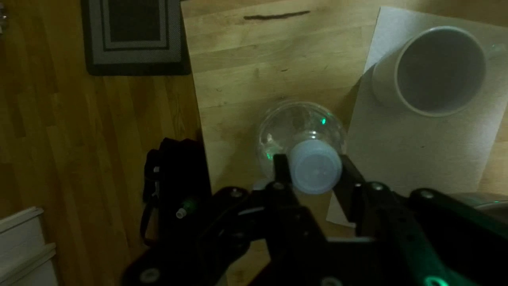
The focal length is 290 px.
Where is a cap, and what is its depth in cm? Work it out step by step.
Pixel: (314, 160)
Endpoints: (311, 139), (320, 193)
Size in the image = sqrt((320 - 311)**2 + (193 - 139)**2) = 55 px
Real size ~ 2.8 cm
Distance from the camera = focal length * real size / size in the image = 290 * 2.8 / 55 = 14.8 cm
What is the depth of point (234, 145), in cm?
39.4
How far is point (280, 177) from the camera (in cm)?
13.7
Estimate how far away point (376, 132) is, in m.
0.371
